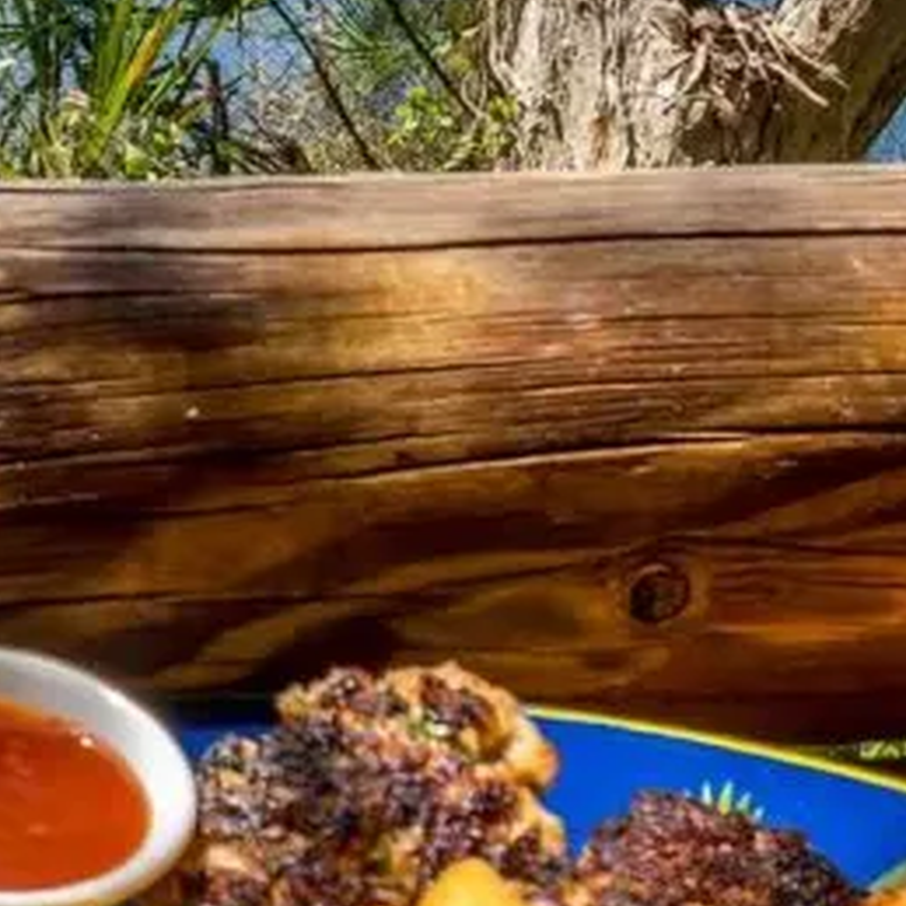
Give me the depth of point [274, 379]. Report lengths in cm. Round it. Roughly 49 cm.
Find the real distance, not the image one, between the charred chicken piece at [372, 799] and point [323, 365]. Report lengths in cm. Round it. Roughly 8 cm.
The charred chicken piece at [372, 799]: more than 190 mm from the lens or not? Yes.
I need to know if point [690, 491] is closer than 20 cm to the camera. No.
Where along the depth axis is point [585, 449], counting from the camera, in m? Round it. Roughly 0.50 m.
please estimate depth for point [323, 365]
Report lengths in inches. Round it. Roughly 19 in.
